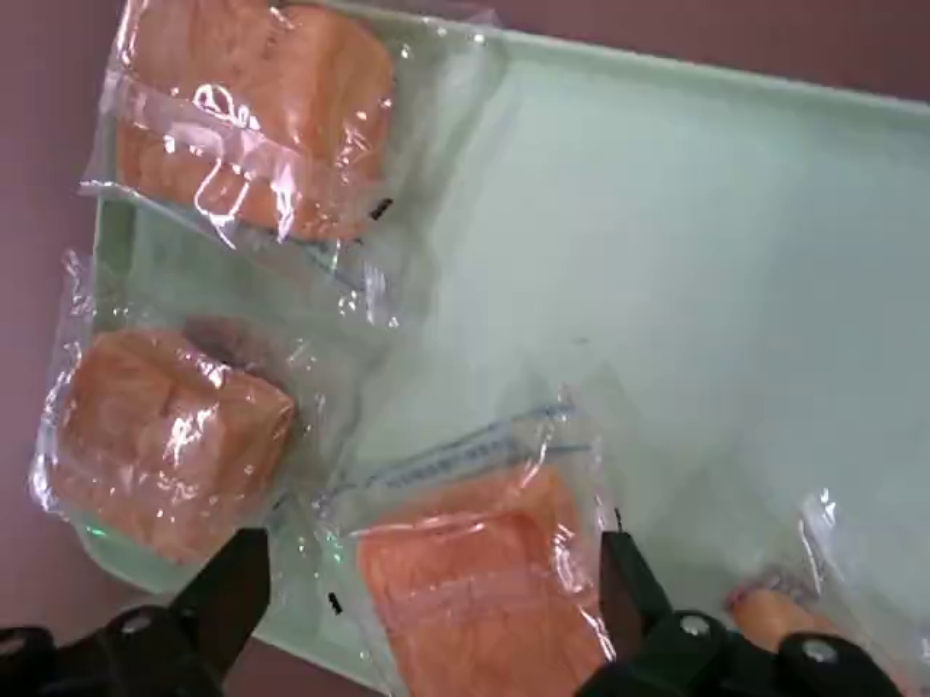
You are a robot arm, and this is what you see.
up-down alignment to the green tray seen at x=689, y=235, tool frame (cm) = 9 up
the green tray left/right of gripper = right
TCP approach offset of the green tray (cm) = 5
